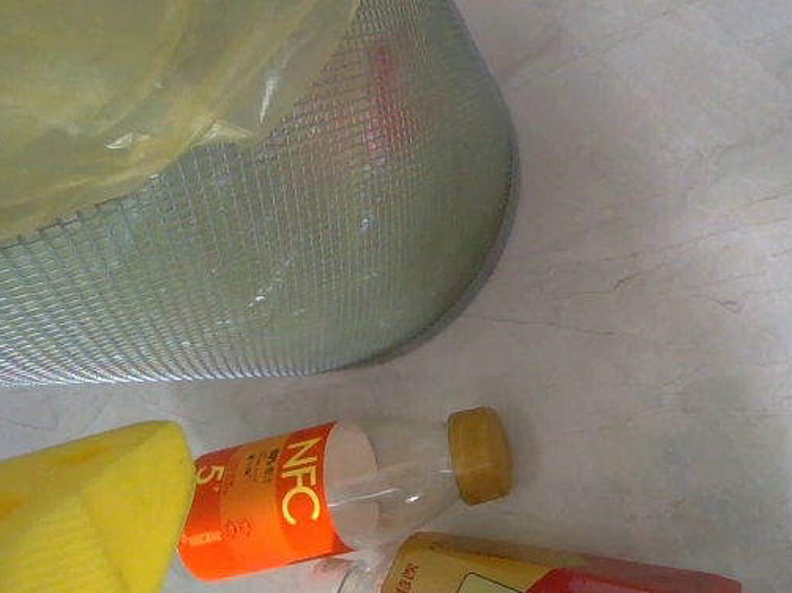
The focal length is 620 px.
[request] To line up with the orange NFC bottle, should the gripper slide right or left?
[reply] left
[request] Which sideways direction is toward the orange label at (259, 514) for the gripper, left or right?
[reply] left
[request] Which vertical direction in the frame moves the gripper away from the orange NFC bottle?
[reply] up
